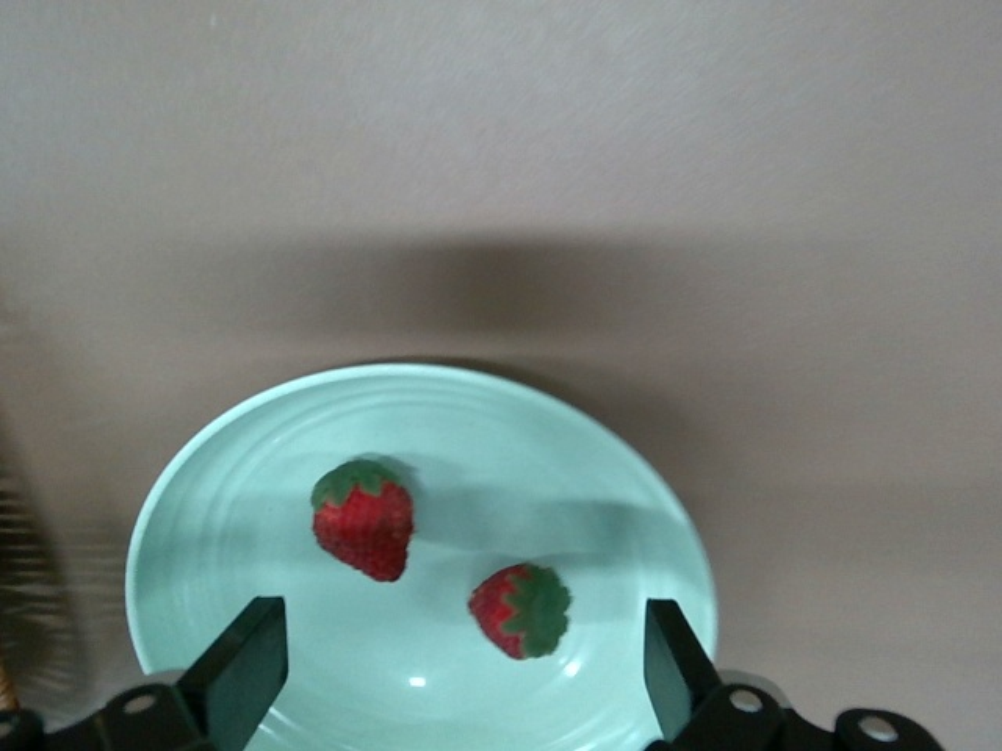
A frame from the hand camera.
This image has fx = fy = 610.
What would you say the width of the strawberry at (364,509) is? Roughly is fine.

approx. 0.03 m

